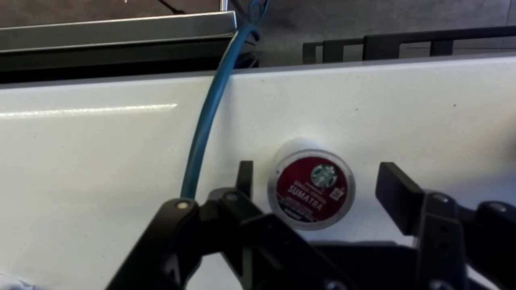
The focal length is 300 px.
How far is the dark red lid from where the picture was taken? Measure in centimetres. No need to be exact. Answer in JSON.
Answer:
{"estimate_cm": 16}
10 centimetres: is the dark red lid wider than that? Answer in JSON.
Answer:
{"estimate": false}
